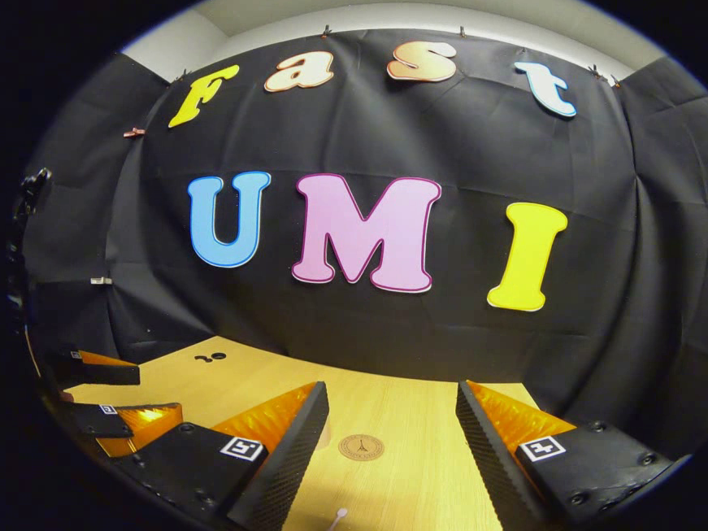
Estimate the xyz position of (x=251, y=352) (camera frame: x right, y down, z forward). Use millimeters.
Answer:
(-375, 346, 837)

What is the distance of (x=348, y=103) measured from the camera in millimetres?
585

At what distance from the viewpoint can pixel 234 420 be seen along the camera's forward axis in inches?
3.54

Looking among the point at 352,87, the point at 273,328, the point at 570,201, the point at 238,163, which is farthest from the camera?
the point at 273,328

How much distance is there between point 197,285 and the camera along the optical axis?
2.582 ft

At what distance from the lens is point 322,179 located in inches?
24.66

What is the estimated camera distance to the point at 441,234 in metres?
0.592

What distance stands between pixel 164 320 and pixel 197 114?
91.7cm

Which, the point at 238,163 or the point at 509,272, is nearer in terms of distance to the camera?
the point at 509,272

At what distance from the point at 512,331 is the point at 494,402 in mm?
609

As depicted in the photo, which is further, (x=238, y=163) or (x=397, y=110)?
(x=238, y=163)

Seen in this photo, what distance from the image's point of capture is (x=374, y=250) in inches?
24.85

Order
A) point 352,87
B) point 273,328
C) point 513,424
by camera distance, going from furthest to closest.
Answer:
1. point 273,328
2. point 352,87
3. point 513,424

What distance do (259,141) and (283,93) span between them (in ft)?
0.656

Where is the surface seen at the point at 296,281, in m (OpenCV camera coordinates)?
(-0.157, 0.049, 0.693)

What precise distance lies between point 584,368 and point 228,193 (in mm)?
1270

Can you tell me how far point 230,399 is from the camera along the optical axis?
20.71 inches

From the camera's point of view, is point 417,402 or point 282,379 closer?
point 417,402

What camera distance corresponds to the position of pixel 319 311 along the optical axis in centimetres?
69.9

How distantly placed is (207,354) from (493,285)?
3.084ft

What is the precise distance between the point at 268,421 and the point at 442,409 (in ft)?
1.939

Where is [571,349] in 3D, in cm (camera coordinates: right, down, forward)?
(63.4, 28.2, 53.3)

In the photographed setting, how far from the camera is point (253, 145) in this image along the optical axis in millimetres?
655
